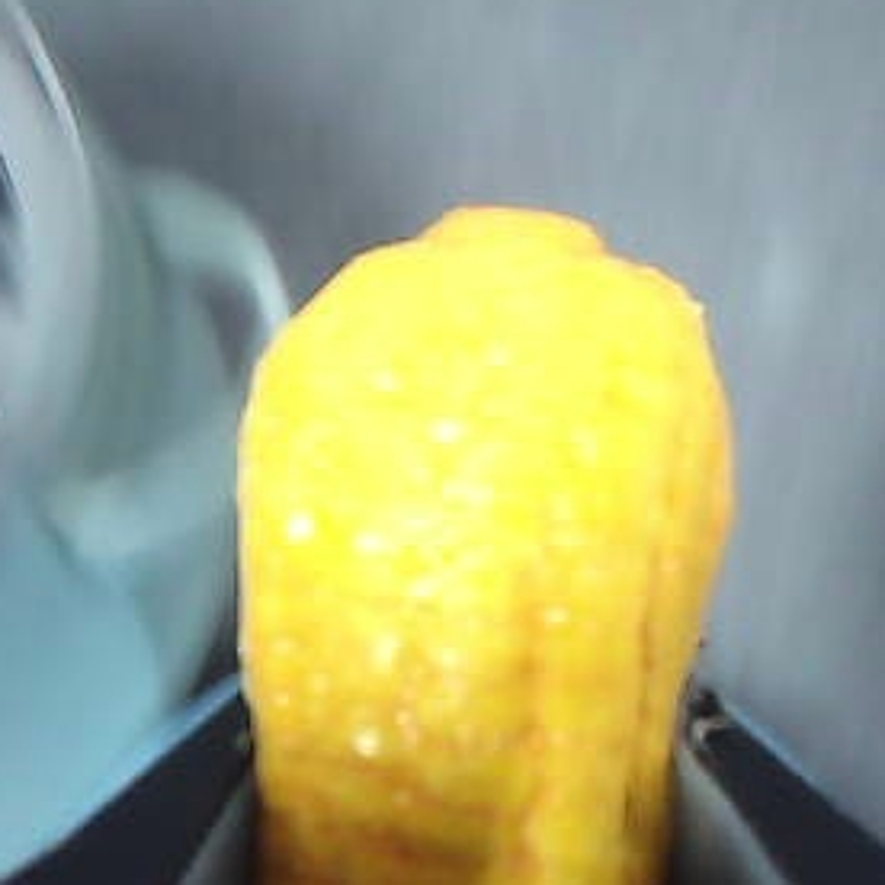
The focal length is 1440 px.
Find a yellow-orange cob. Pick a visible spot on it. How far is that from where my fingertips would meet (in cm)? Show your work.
Where the fingertips would meet: at (466, 716), depth ≈ 13.4 cm
Yellow-orange cob: at (482, 671), depth ≈ 9.8 cm
Forward = object depth − fingertip depth = 9.8 − 13.4 = -3.6 cm
Right of the fingertips ≈ 0.1 cm
Down from the fingertips ≈ -1.0 cm
Straight-line distance = √(forward² + right² + down²) = √((-3.6)² + 0.1² + (-1.0)²) = 3.7 cm
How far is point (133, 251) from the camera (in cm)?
27.2
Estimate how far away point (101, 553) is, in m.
0.260
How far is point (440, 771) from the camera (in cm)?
9.9
